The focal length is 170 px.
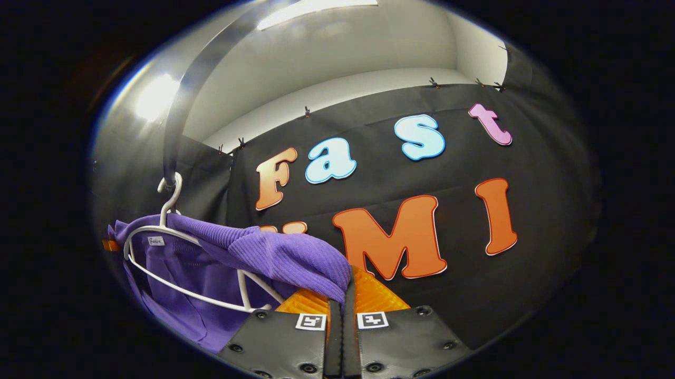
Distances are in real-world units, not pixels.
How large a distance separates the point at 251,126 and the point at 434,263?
249.2 centimetres

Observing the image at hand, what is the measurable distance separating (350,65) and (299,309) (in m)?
2.384

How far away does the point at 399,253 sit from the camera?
53.4cm

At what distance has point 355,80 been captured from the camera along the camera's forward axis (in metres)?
1.598

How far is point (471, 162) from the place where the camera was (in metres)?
0.499

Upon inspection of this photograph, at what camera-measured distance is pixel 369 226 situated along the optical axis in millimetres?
606

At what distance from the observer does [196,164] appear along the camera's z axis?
34.61 inches

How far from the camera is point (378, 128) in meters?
0.716

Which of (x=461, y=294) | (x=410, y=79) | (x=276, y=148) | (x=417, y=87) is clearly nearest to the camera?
(x=461, y=294)

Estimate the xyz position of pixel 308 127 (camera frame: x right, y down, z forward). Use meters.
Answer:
(-0.185, -0.451, 0.939)

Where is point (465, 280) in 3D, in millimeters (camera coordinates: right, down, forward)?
(453, 353, 404)

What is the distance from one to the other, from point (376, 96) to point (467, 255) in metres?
0.977

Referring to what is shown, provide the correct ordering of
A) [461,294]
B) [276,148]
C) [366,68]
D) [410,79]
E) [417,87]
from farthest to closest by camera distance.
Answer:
[366,68] > [410,79] > [276,148] > [417,87] > [461,294]

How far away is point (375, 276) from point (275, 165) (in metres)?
0.839

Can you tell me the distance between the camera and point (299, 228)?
738 millimetres

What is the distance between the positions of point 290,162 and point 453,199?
80.3 cm

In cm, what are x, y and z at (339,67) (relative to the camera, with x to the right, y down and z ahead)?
(0.4, -178.4, 155.9)

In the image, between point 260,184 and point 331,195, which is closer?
point 331,195

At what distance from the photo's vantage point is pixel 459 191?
0.498 metres

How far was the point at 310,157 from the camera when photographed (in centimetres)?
84.1

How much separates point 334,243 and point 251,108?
2.543 metres

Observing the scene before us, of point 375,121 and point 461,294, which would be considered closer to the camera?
point 461,294
